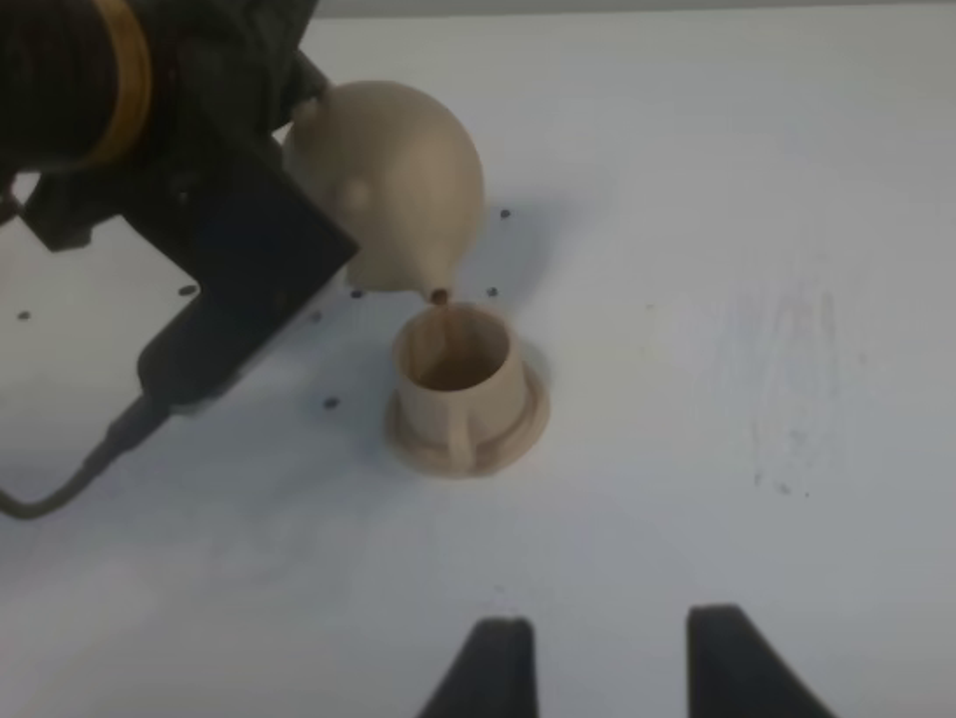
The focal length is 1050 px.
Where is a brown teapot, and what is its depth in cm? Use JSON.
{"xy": [412, 177], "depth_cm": 35.3}
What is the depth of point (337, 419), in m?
0.476
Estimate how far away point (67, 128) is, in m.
0.248
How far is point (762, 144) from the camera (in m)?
0.596
